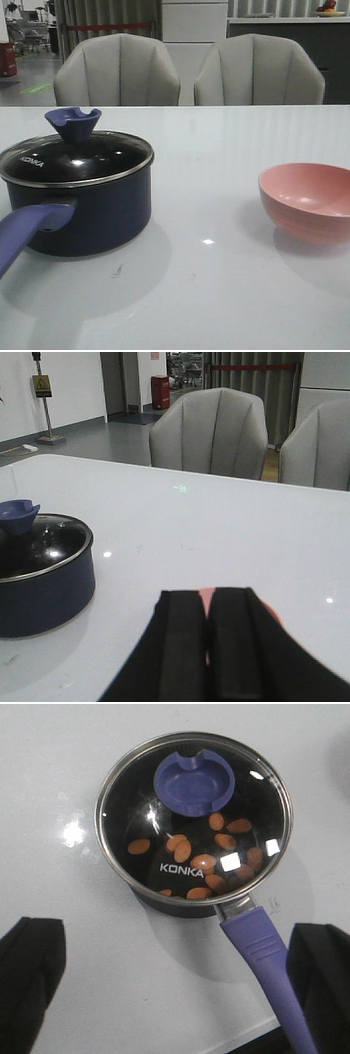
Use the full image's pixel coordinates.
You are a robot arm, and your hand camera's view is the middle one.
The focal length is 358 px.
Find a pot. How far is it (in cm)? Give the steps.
Position in the image: (33, 596)
Endpoints: (31, 504), (31, 635)
Size in the image = 635 - 504 = 131 px
Actual size: about 16.2 cm
Distance = focal length * actual size / size in the image = 358 * 16.2 / 131 = 44.3 cm
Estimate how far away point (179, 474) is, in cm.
99.5
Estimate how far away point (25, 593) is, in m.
0.401
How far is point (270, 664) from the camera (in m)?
0.077
